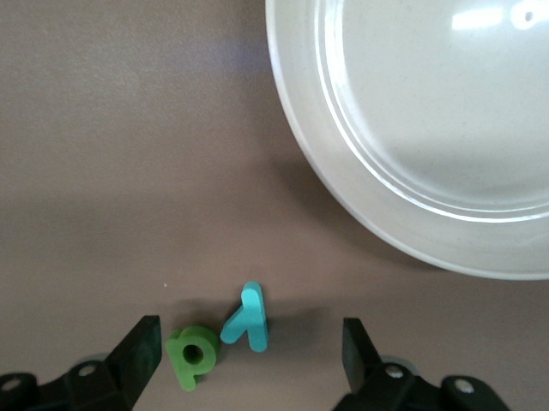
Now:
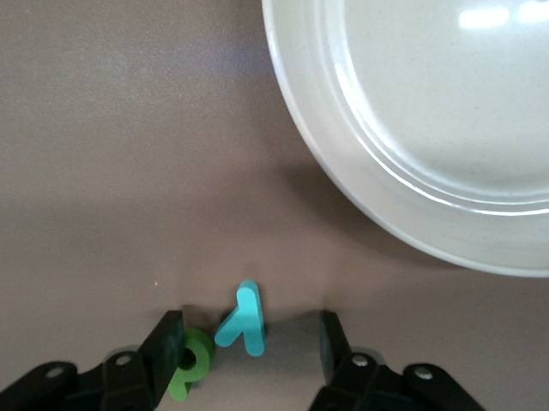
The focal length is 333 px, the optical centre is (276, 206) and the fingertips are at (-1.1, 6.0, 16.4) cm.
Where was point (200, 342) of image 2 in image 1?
[206, 339]
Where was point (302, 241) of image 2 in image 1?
[298, 240]
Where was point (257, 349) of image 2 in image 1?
[260, 345]
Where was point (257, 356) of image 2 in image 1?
[260, 352]
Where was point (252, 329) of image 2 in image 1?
[255, 326]
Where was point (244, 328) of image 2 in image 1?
[248, 325]
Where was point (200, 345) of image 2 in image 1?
[206, 342]
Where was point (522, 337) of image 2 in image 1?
[506, 333]
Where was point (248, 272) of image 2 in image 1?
[248, 268]
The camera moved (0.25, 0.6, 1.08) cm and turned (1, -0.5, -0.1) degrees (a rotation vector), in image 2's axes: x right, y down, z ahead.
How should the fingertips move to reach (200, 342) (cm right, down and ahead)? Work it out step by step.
Match in image 1: (206, 339)
Lens distortion: small
Without the rotation = (206, 339) rotated by (-1, 0.5, 0.1) degrees = (208, 345)
Shift in x = 208 - 200 = 8 px, too small to triangulate
Depth by eye ≈ 15.4 cm
Right of the camera = (x - centre x) × depth / focal length = (200 - 276) × 15.4 / 333 = -3.5 cm
Down from the camera = (y - centre y) × depth / focal length = (342 - 206) × 15.4 / 333 = 6.3 cm
Offset = (right, down, depth) - fingertips = (-3.5, 6.3, 15.4) - (-1.1, 6.0, 16.4) = (-2.4, 0.3, -1.0) cm
Is that point where the fingertips would close? maybe
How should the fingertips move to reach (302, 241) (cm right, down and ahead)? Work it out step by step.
Match in image 1: (298, 240)
Lens distortion: small
Without the rotation = (298, 240) rotated by (-1, 0.5, 0.1) degrees = (301, 246)
Shift in y = 246 - 241 = 5 px, too small to triangulate
Depth by eye ≈ 14.7 cm
Right of the camera = (x - centre x) × depth / focal length = (302 - 276) × 14.7 / 333 = 1.1 cm
Down from the camera = (y - centre y) × depth / focal length = (241 - 206) × 14.7 / 333 = 1.5 cm
Offset = (right, down, depth) - fingertips = (1.1, 1.5, 14.7) - (-1.1, 6.0, 16.4) = (2.2, -4.5, -1.7) cm
Is that point where the fingertips would close? no
